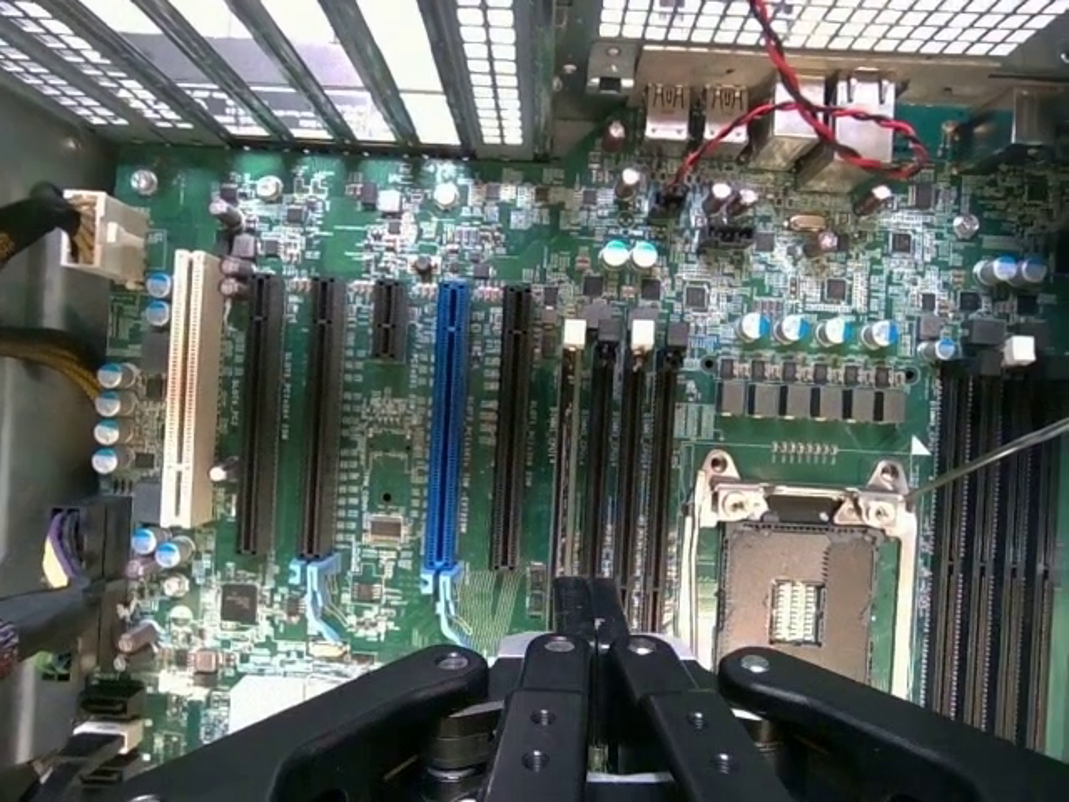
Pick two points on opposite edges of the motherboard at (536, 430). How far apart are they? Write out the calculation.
Actual span ≈ 28.0 cm
Opposite edges: (95, 457), (967, 404)
Span in pixels = √((967 - 95)² + (457 - 404)²) = 874 px
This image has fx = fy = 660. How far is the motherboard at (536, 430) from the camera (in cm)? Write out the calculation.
Distance = focal length · actual span / span in pixels = 660 · 28.0 / 874 = 21.1 cm
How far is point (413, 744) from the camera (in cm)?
9.6
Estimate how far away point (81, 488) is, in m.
0.21
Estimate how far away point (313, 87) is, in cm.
17.4
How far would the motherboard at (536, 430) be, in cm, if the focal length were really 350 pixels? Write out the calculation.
Distance = focal length · actual span / span in pixels = 350 · 28.0 / 874 = 11.2 cm
